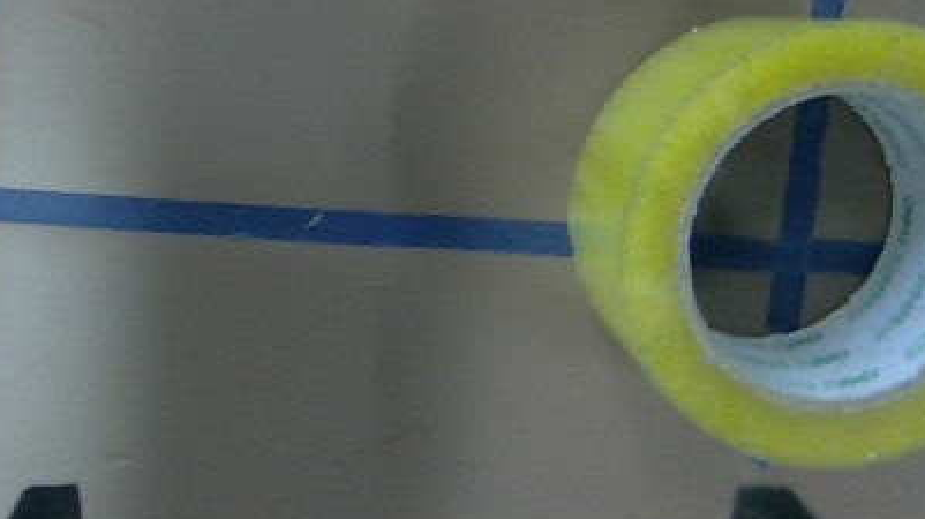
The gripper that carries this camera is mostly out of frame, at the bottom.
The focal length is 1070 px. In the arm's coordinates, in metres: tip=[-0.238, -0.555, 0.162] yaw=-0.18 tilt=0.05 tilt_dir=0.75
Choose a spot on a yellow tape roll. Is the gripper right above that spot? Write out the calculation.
Yellow tape roll: at (916, 354)
Where the gripper would land: (347, 286)
Offset right in the picture ≈ 0.147 m
Offset up in the picture ≈ -0.013 m
Picture right, in the arm's axes = (cos(yaw), sin(yaw)) = (cos(-0.18), sin(-0.18)) = (0.984, -0.179)
Picture up, in the arm's axes = (-sin(yaw), cos(yaw)) = (0.179, 0.984)
Move = offset right × picture right + offset up × picture up = 0.147 × (0.984, -0.179) + (-0.013) × (0.179, 0.984) = (0.142, -0.039) m
New position = tip + move = (-0.238, -0.555) + (0.142, -0.039) = (-0.096, -0.594) m
Distance to move = √(0.142² + (-0.039)²) = 0.147 m
Lined up (within 0.02 m)? 0.147 ≥ 0.02, so no
